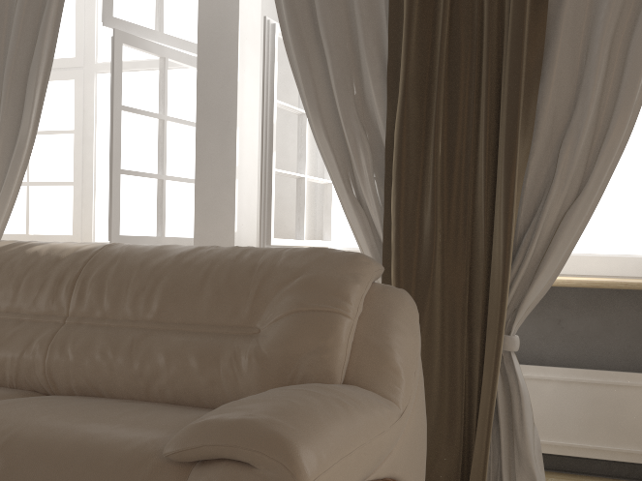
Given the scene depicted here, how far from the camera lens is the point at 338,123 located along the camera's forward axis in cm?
317

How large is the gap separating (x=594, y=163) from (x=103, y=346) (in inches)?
65.1

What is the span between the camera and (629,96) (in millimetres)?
2718

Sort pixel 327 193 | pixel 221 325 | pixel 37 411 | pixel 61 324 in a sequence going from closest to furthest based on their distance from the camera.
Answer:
pixel 37 411, pixel 221 325, pixel 61 324, pixel 327 193

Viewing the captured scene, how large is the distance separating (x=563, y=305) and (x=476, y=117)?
1.02 meters

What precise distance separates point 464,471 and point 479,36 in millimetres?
1474

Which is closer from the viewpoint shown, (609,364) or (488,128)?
(488,128)

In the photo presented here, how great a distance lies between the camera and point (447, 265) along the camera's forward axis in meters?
2.89

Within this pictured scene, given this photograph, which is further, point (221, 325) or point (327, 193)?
point (327, 193)

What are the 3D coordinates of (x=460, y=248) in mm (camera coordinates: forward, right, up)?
(2890, 472, -26)

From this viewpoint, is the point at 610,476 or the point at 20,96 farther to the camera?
the point at 20,96

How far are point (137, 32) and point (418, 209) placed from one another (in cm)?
171

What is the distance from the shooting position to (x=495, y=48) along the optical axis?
9.31ft

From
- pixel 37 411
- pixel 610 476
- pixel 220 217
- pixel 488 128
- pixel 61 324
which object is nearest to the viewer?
pixel 37 411

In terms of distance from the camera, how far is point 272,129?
3.40 metres

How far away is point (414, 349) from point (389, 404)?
25cm

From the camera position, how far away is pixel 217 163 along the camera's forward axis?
3.71 m

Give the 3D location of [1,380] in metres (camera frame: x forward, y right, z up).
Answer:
(2.60, -0.96, -0.42)

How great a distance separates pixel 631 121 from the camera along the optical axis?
274 cm

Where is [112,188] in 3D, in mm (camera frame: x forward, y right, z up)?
(3662, -874, 218)

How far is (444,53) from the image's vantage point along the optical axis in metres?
2.87

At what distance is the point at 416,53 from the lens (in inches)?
114

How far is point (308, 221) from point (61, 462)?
2248 millimetres
